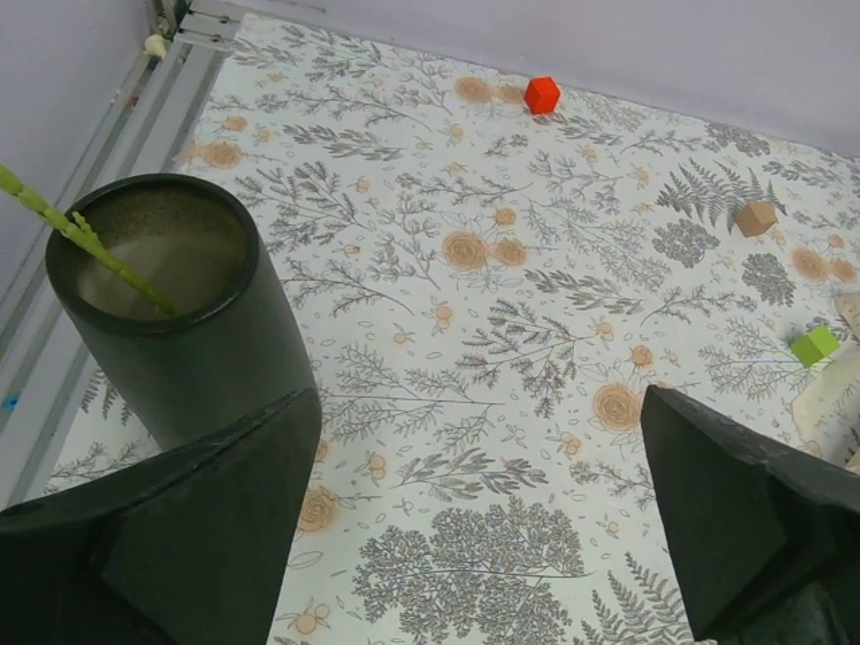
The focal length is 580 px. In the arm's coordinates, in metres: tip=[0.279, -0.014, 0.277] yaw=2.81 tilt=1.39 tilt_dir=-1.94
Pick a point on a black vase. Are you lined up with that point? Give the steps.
Black vase: pixel (198, 366)
Spot straight below the gripper: (393, 554)
Offset right in the picture ≈ -0.093 m
Offset up in the picture ≈ 0.039 m
Picture right, in the arm's axes = (cos(yaw), sin(yaw)) = (cos(2.81), sin(2.81)) = (-0.946, 0.326)
Picture up, in the arm's axes = (-sin(yaw), cos(yaw)) = (-0.326, -0.946)
Move = offset right * picture right + offset up * picture up = -0.093 * (-0.946, 0.326) + 0.039 * (-0.326, -0.946) = (0.075, -0.067) m
New position = tip + move = (0.279, -0.014) + (0.075, -0.067) = (0.354, -0.081) m
Distance to move = sqrt(0.075^2 + (-0.067)^2) = 0.101 m
Lined up (within 0.02 m)? 0.101 >= 0.02, so no
